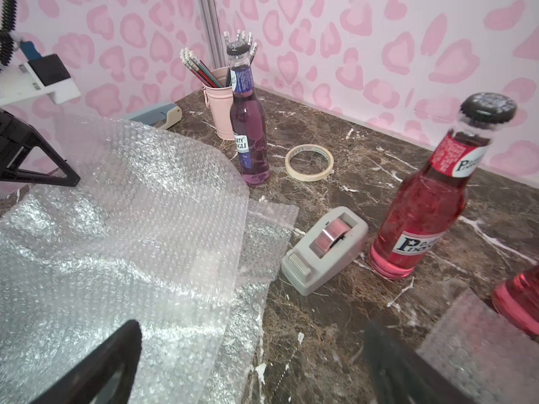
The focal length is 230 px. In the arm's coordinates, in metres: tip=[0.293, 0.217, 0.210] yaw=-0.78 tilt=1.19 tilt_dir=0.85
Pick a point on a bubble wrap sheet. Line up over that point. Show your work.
Bubble wrap sheet: pixel (481, 352)
Spot straight below the gripper: (277, 384)
Offset right in the image ≈ 0.212 m
Offset up in the image ≈ 0.024 m
Image right, in the arm's axes = (cos(yaw), sin(yaw)) = (cos(-0.78), sin(-0.78)) = (0.711, -0.703)
Image up, in the arm's axes = (-sin(yaw), cos(yaw)) = (0.703, 0.711)
Move = offset right * image right + offset up * image up = 0.212 * (0.711, -0.703) + 0.024 * (0.703, 0.711) = (0.168, -0.132) m
New position = tip + move = (0.293, 0.217) + (0.168, -0.132) = (0.461, 0.085) m
Distance to move = sqrt(0.168^2 + (-0.132)^2) = 0.214 m
Already lined up (within 0.02 m)? 0.214 >= 0.02, so no
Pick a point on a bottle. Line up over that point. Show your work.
Bottle: pixel (429, 201)
Spot straight below the gripper: (277, 384)
Offset right in the image ≈ 0.148 m
Offset up in the image ≈ 0.110 m
Image right, in the arm's axes = (cos(yaw), sin(yaw)) = (cos(-0.78), sin(-0.78)) = (0.711, -0.703)
Image up, in the arm's axes = (-sin(yaw), cos(yaw)) = (0.703, 0.711)
Move = offset right * image right + offset up * image up = 0.148 * (0.711, -0.703) + 0.110 * (0.703, 0.711) = (0.183, -0.026) m
New position = tip + move = (0.293, 0.217) + (0.183, -0.026) = (0.476, 0.191) m
Distance to move = sqrt(0.183^2 + (-0.026)^2) = 0.185 m
Already lined up (within 0.02 m)? 0.185 >= 0.02, so no
